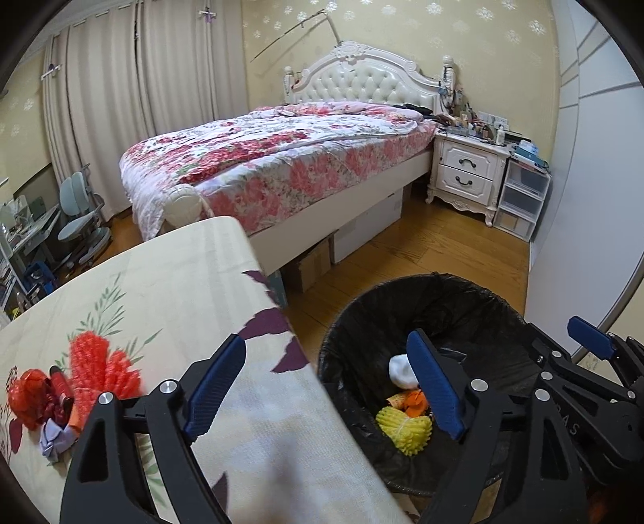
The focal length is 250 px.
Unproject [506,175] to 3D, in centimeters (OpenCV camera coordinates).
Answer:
(119.9, -62.9, 120.3)

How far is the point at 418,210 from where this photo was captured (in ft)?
5.312

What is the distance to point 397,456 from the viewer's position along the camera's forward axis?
19.3 cm

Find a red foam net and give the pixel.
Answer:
[100,370]

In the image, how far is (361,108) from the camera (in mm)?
1423

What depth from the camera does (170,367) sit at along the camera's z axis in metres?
0.155

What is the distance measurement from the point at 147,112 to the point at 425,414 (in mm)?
3079

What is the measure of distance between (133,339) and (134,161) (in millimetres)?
1582

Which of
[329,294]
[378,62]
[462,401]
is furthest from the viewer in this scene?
[378,62]

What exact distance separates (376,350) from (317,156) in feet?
2.144

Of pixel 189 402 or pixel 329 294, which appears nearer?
pixel 189 402

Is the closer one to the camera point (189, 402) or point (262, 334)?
point (189, 402)

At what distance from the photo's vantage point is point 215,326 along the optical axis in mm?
188

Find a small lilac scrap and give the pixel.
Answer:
(56, 437)

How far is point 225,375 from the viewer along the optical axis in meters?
0.092

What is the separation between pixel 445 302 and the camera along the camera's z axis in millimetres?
320

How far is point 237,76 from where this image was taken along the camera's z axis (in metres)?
2.240

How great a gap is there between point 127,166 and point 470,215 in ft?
7.749

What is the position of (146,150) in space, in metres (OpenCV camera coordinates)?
(-1.233, -0.841, 1.236)
